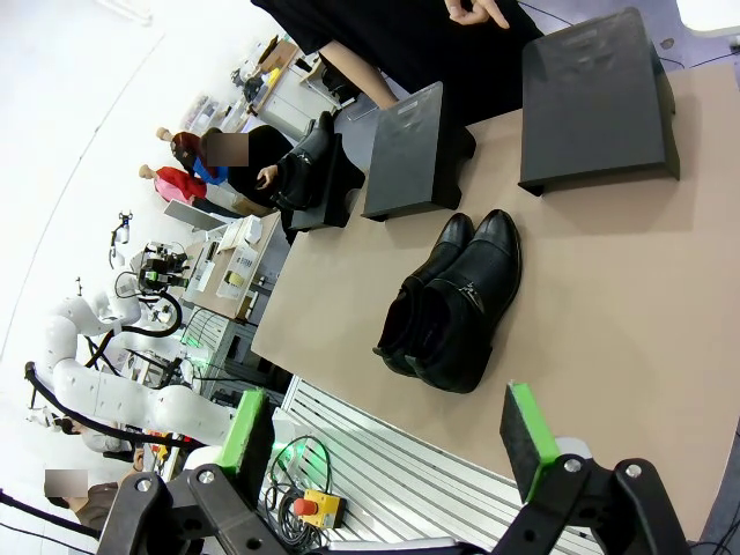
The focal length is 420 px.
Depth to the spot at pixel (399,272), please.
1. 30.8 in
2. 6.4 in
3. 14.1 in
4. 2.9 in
1

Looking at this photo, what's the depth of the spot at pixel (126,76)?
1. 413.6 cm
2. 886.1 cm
1

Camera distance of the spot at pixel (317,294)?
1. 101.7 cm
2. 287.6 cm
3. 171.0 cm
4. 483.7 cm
1

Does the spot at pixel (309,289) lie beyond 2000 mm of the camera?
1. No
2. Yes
1

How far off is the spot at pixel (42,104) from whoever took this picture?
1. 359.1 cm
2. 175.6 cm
1

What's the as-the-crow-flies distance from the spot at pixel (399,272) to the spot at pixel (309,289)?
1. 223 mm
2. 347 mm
2

